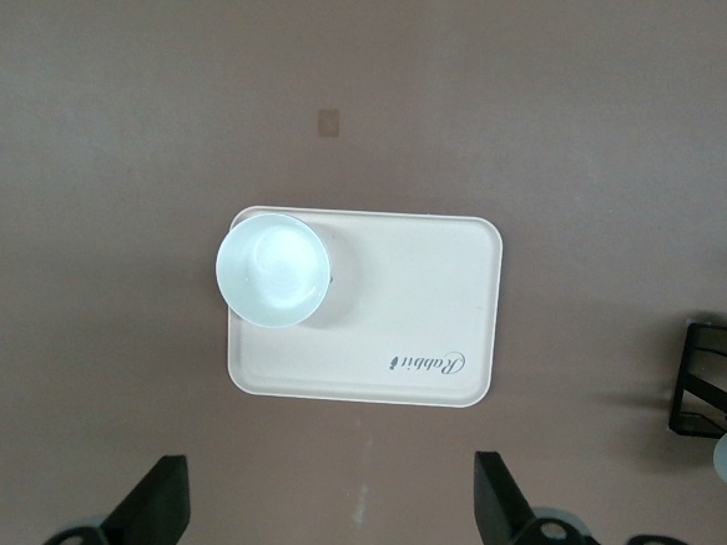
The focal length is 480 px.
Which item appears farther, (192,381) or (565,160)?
(192,381)

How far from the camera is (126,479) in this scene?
600 millimetres

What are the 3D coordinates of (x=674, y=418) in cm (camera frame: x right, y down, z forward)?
(36.3, 17.1, 55.7)

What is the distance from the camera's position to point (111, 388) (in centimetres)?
58.6

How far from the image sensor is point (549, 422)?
569 mm

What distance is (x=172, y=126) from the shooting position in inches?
21.44

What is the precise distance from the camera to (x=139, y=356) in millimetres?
580

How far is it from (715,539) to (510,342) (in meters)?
0.353

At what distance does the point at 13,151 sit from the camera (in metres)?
0.556

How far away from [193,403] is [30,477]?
0.240 meters

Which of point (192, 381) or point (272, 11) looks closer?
point (272, 11)

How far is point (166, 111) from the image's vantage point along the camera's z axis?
0.543 m

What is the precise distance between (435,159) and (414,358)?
22.9 centimetres

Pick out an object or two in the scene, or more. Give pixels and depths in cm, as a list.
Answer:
- bowl [273, 270]: 54.3 cm
- tray [434, 286]: 55.3 cm

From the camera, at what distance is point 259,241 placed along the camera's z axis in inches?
20.95

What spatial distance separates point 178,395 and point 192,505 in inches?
5.70

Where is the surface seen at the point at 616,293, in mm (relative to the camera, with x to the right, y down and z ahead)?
(289, 24, 547)
